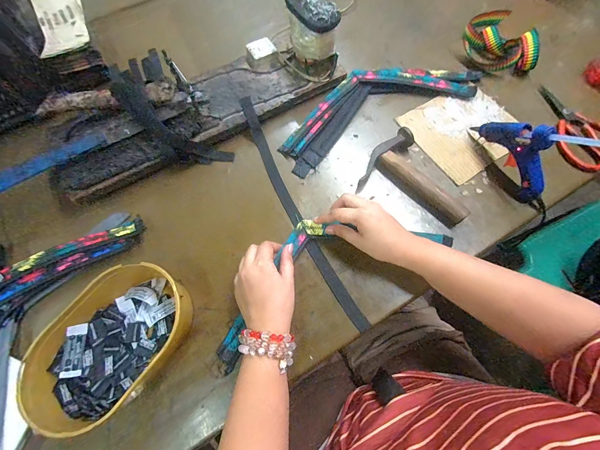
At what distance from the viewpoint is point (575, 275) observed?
2.143 feet

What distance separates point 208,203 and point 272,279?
187mm

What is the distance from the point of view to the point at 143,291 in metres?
0.37

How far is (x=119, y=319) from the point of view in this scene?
36.0 centimetres

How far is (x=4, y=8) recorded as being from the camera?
0.52m

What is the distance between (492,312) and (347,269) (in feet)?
0.58

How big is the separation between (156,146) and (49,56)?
10.45 inches

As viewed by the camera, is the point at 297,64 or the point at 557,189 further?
the point at 557,189

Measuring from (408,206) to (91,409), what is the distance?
0.49 m

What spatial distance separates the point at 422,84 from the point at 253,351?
20.14 inches

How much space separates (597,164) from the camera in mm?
435

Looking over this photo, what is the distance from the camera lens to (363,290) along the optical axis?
1.259 ft

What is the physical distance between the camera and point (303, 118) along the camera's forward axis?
49.1cm

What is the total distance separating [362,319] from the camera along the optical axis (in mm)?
368

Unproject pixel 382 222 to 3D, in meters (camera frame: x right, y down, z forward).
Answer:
(0.104, -0.003, 0.347)

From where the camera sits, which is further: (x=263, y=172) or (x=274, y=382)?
(x=263, y=172)

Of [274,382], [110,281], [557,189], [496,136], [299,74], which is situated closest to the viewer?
[274,382]

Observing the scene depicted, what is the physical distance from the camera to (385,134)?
48.6cm

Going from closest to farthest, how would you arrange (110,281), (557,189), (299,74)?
(110,281)
(299,74)
(557,189)

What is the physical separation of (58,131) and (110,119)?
8.6 centimetres

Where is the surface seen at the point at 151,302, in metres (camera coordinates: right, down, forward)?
(-0.194, 0.102, 0.362)

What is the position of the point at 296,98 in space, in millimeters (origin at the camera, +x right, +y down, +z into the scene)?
(-5, -223, 489)

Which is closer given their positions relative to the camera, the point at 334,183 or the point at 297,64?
the point at 334,183
